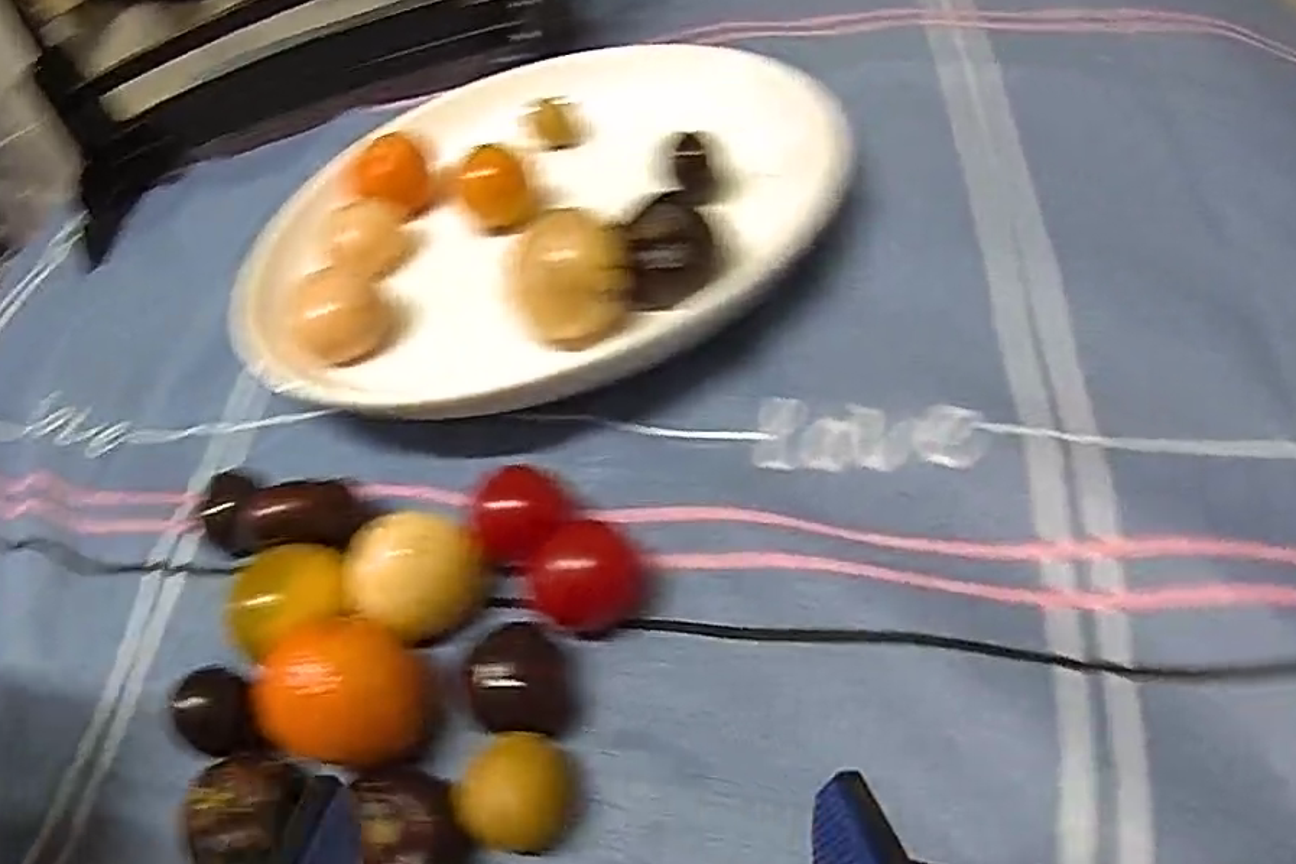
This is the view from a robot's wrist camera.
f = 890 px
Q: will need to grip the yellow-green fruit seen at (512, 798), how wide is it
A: About 27 millimetres.
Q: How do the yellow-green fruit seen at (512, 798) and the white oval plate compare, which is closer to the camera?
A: The yellow-green fruit.
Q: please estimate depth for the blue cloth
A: About 230 millimetres.
